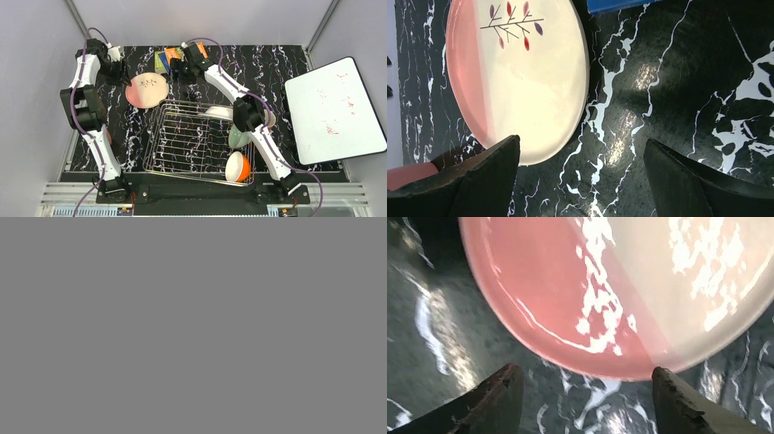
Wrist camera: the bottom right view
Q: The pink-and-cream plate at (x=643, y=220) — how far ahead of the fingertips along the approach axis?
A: around 10.1 cm
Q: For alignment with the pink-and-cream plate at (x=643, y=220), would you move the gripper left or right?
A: right
